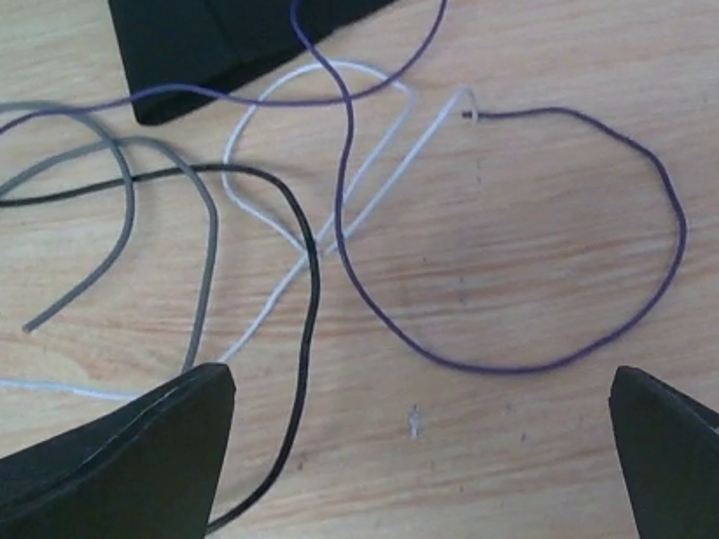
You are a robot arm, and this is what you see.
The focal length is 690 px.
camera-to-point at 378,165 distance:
23.9 centimetres
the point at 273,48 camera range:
25.2 centimetres
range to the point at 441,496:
19.4 centimetres
